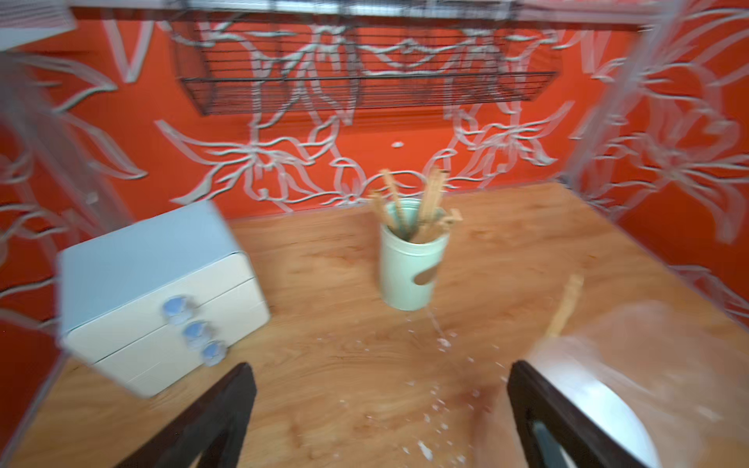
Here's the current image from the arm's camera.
Tell me the along-axis distance from the gripper's tips to the white drawer box at (175, 256). I need it in centimeters. Number only.

19.8

Would lining up on the white drawer box at (175, 256) mean heading right? Reply YES or NO.

NO

